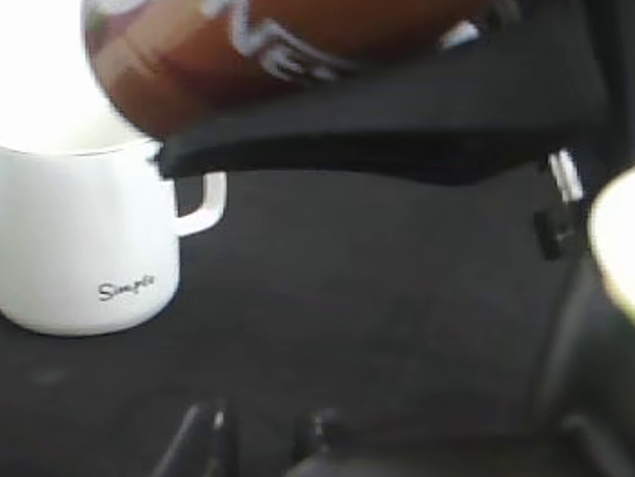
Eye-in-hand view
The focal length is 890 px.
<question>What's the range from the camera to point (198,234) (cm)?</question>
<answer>49.6 centimetres</answer>
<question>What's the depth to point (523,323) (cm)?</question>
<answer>42.8 centimetres</answer>
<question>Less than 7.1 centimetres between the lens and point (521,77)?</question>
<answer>nope</answer>
